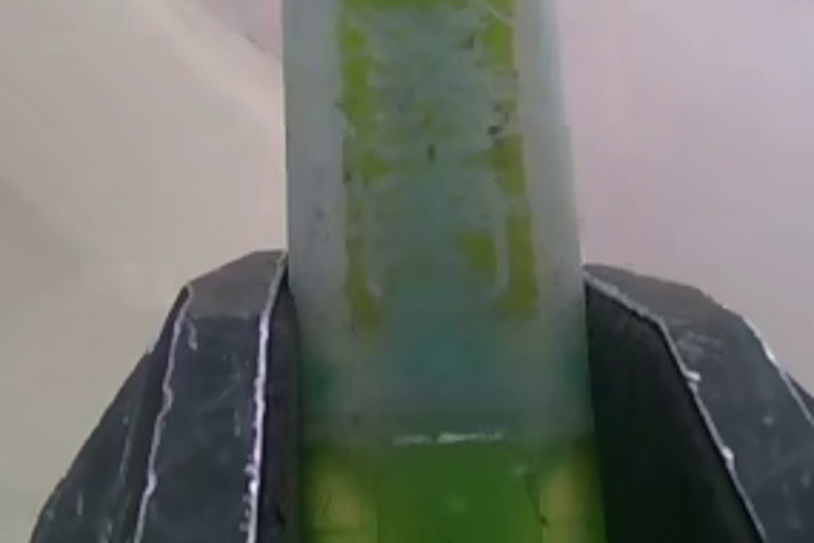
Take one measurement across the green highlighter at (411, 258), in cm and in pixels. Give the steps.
Physical size ≈ 2.3 cm
Endpoints: (290, 261), (579, 254)
Apparent size = √((579 - 290)² + (261 - 254)²) = 289 px
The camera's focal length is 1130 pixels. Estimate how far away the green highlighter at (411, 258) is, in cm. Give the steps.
Distance from the camera = focal length · physical size / apparent size = 1130 · 2.3 / 289 = 9.0 cm
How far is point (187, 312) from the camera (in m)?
0.084
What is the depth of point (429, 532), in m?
0.081
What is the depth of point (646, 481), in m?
0.075
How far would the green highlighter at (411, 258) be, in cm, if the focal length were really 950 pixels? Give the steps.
Distance from the camera = focal length · physical size / apparent size = 950 · 2.3 / 289 = 7.6 cm
